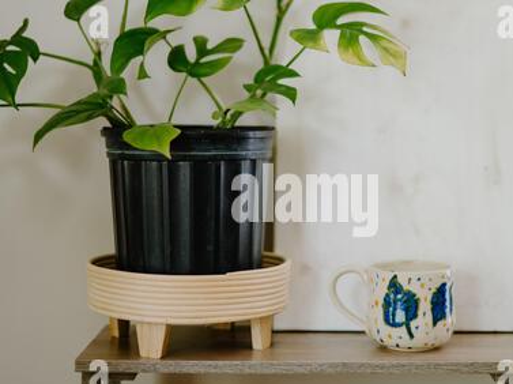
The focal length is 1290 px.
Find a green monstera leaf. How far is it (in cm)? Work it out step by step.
Pixel: (75, 115)
Edge pixels: (34, 135), (108, 100)
Size in the image = √((108 - 34)² + (135 - 100)²) = 82 px
True size ≈ 7.9 cm
Depth = focal length × true size / size in the image = 1290 × 7.9 / 82 = 124.3 cm
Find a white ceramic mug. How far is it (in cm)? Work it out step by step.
Pixel: (404, 304)
Edge pixels: (331, 286), (455, 316)
Size in the image = √((455 - 331)² + (316 - 286)²) = 128 px
True size ≈ 12.9 cm
Depth = focal length × true size / size in the image = 1290 × 12.9 / 128 = 130.0 cm
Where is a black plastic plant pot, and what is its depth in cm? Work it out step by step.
Pixel: (187, 202)
Edge pixels: (116, 243), (271, 153)
Size in the image = √((271 - 116)² + (243 - 153)²) = 179 px
True size ≈ 17.6 cm
Depth = focal length × true size / size in the image = 1290 × 17.6 / 179 = 126.8 cm
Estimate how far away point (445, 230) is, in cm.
141.8
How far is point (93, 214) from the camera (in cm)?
146.9
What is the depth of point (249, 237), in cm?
130.3
